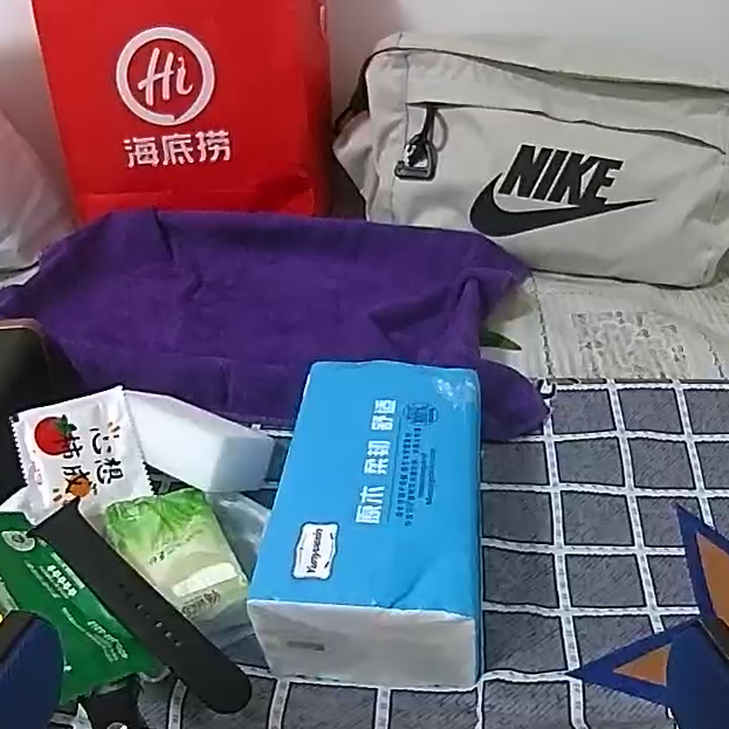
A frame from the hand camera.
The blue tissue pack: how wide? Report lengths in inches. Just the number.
3.4
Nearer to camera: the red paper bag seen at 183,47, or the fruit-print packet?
fruit-print packet
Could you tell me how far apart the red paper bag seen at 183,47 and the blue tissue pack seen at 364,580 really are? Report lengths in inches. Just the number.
17.7
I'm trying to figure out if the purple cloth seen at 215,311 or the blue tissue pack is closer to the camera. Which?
blue tissue pack
